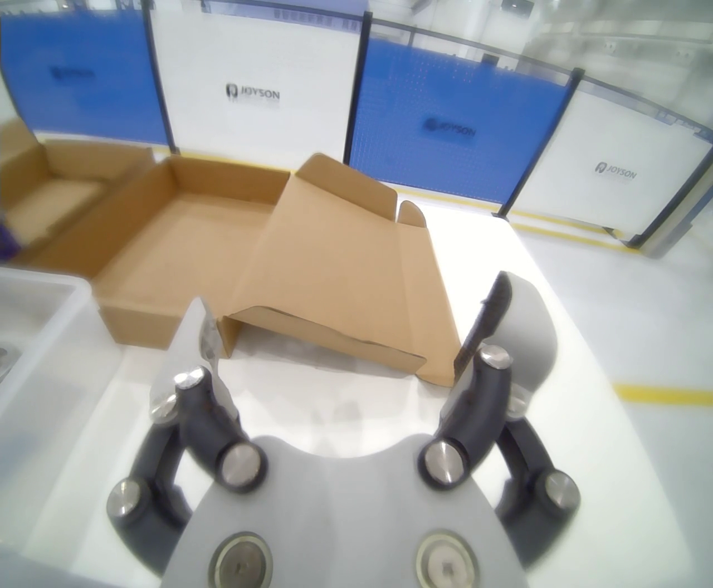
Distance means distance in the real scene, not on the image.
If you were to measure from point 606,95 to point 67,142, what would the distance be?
3077 mm

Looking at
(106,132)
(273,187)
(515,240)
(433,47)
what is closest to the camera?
(273,187)

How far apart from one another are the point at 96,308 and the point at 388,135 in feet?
7.560

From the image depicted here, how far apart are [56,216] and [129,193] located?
14.6 centimetres

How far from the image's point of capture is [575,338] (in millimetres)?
374

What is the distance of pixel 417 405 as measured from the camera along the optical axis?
0.902 ft

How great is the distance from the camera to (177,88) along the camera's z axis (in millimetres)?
1980

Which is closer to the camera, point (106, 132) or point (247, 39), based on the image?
point (247, 39)

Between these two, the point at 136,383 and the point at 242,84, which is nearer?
the point at 136,383

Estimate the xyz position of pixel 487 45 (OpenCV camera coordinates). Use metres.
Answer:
(0.964, -1.610, 1.693)

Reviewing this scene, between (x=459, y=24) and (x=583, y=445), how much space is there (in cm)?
239.9

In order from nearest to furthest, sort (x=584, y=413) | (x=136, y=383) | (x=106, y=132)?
1. (x=136, y=383)
2. (x=584, y=413)
3. (x=106, y=132)

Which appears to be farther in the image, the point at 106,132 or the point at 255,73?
the point at 106,132

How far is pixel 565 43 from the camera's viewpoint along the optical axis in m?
1.667

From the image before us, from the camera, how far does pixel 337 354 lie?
302 millimetres

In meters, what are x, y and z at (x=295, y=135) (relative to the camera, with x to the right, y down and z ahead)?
(-0.411, -1.208, 2.169)

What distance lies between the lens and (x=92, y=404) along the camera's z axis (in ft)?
0.749

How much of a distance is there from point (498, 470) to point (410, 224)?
1.311 feet

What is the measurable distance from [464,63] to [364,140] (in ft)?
2.808

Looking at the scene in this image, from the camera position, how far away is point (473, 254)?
486 millimetres

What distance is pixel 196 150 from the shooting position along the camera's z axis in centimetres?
232.1

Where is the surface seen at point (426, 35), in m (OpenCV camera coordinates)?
(0.540, -1.643, 1.681)

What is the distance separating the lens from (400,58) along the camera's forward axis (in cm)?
176.2
